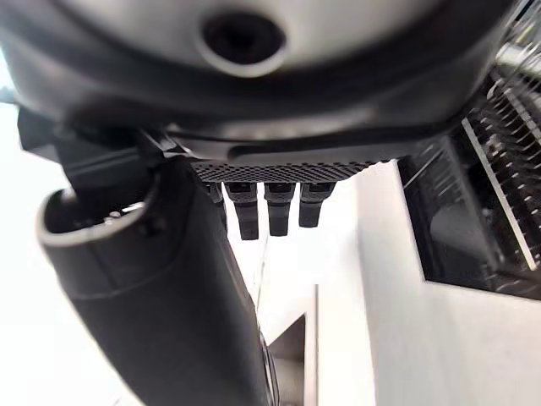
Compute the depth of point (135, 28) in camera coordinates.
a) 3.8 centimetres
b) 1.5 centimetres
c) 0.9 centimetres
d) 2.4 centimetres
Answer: a) 3.8 centimetres
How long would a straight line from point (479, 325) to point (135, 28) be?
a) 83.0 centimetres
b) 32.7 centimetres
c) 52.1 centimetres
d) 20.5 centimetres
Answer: d) 20.5 centimetres
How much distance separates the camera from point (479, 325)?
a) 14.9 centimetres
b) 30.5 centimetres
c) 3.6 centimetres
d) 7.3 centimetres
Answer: a) 14.9 centimetres
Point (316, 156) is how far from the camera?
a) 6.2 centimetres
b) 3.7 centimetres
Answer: a) 6.2 centimetres
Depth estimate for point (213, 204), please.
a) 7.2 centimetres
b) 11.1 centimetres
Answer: a) 7.2 centimetres
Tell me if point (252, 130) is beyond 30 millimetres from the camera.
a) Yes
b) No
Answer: a) Yes
